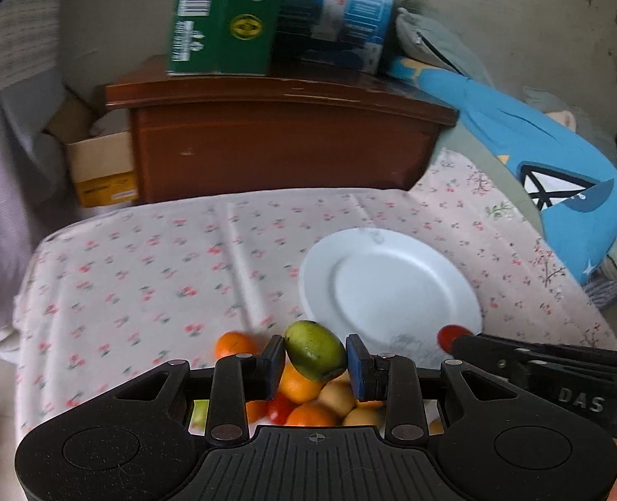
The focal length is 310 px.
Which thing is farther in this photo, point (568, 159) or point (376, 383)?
point (568, 159)

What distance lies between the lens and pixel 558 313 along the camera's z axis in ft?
0.956

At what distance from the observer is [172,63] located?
26.6 cm

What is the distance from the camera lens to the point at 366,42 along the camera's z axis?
48.5 cm

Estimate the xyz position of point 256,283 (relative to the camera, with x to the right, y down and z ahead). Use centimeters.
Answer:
(-5.1, 3.2, 30.2)

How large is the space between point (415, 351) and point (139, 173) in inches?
14.85

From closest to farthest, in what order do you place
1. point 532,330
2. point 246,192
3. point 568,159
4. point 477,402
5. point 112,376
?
point 477,402 < point 112,376 < point 568,159 < point 532,330 < point 246,192

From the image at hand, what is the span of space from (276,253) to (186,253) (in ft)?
0.326

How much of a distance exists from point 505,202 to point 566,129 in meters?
0.140

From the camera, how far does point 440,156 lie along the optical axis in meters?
0.449

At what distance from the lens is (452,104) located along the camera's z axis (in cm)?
42.8

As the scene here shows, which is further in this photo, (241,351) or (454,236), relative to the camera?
(454,236)

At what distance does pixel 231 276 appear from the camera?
0.305 meters

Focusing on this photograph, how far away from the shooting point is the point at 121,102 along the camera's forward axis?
0.869 ft

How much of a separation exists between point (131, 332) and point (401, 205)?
407 mm

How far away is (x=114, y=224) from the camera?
0.326 meters

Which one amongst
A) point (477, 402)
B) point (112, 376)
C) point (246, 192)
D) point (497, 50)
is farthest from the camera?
point (497, 50)

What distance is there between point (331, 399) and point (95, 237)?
31.7 centimetres

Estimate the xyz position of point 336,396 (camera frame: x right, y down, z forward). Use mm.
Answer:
(20, 104, 204)

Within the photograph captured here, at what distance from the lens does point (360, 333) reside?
0.268 metres

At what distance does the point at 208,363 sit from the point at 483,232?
0.388 meters

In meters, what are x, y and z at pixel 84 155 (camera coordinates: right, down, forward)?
(-0.364, -0.159, 0.387)

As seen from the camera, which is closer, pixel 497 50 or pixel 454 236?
pixel 454 236
